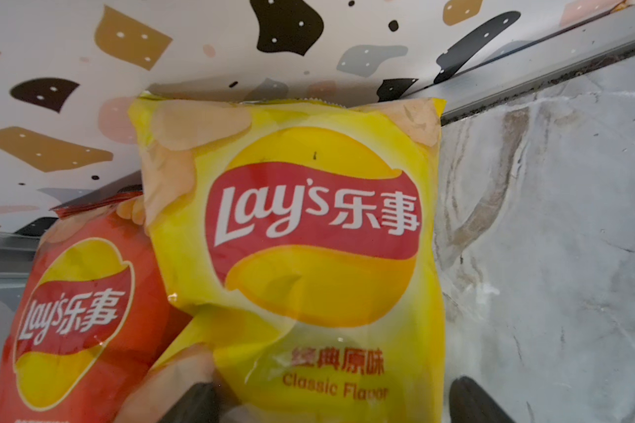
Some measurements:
If the camera swivels sideways, in which direction, right or left, is the red bag at (70, 336) lost before it is ever centred?
Right

Tapping the red bag at (70, 336) on its right edge sends it which way, toward the centre or away from the centre of the image?
Away from the centre

